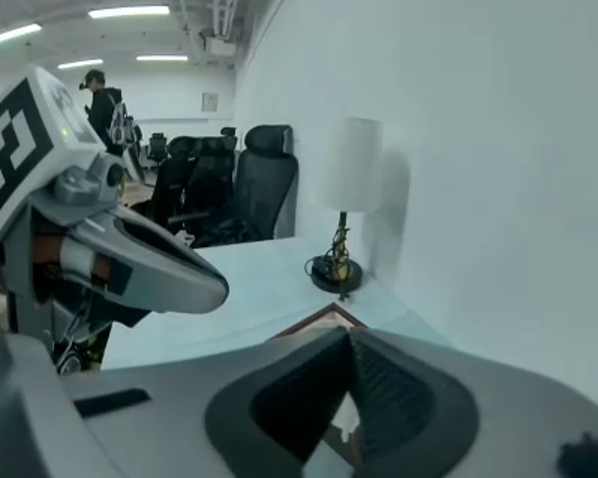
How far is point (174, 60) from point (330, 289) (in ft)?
19.575

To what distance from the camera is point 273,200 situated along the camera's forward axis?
44.16 inches

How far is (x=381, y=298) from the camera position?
1.586 ft

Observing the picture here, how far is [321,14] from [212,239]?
3.865 ft

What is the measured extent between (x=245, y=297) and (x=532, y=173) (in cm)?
56.4

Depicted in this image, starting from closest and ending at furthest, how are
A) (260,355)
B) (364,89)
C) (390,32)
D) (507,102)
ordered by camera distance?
(260,355) < (507,102) < (390,32) < (364,89)

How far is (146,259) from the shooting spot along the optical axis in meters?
0.123

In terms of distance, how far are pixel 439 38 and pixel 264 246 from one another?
0.690 m

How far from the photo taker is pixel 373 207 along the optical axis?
41.4 centimetres

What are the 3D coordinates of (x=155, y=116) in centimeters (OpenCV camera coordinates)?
(-330.9, -257.6, 435.8)

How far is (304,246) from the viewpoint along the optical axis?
0.716m

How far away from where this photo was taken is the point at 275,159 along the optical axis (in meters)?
1.105

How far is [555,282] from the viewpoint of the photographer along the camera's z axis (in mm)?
175

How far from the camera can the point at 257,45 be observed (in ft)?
6.665

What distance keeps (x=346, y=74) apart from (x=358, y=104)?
0.139 meters

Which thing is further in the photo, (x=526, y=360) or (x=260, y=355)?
(x=526, y=360)

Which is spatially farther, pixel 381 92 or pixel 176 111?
pixel 176 111

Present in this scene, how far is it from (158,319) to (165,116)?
563.3 cm

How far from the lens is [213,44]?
3.100 meters

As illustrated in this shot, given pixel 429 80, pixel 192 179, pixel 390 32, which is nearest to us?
pixel 429 80

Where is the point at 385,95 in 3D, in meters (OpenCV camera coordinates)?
(0.190, -0.333, 0.431)

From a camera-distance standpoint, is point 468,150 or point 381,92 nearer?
point 468,150

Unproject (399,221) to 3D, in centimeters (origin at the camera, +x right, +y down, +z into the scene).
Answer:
(21.5, -3.6, 45.2)
